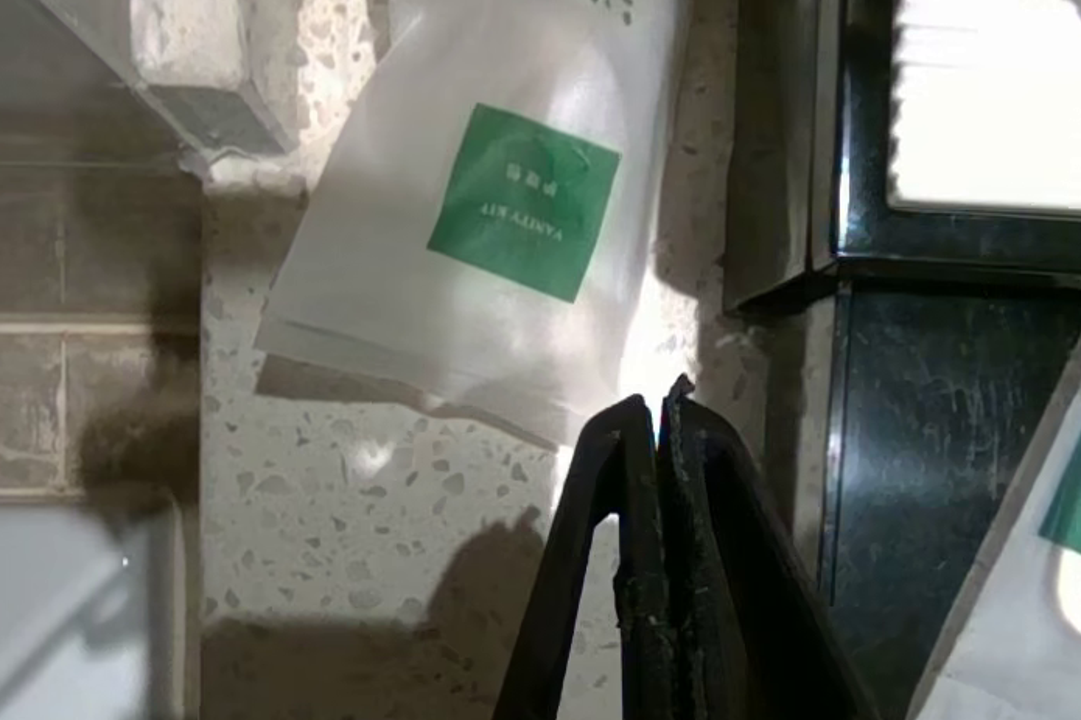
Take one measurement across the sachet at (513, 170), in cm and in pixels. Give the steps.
Physical size ≈ 5.8 cm
Edges: (347, 121), (654, 212)
Size in pixels = sqrt((654 - 347)^2 + (212 - 121)^2) = 320 px
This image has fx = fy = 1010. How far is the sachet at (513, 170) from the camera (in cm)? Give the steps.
Distance from the camera = focal length * physical size / size in pixels = 1010 * 5.8 / 320 = 18.3 cm
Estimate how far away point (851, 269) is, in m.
0.14
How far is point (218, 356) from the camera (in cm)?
19.4
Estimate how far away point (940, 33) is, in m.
0.14
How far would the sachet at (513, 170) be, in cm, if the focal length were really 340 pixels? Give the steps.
Distance from the camera = focal length * physical size / size in pixels = 340 * 5.8 / 320 = 6.2 cm
